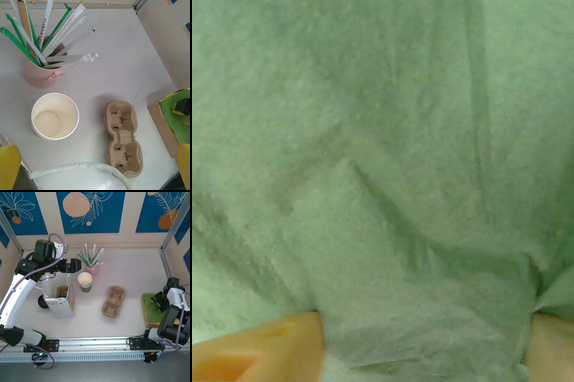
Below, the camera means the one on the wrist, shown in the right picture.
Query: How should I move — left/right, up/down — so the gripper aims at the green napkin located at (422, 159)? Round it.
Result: Left 0 centimetres; up 5 centimetres.
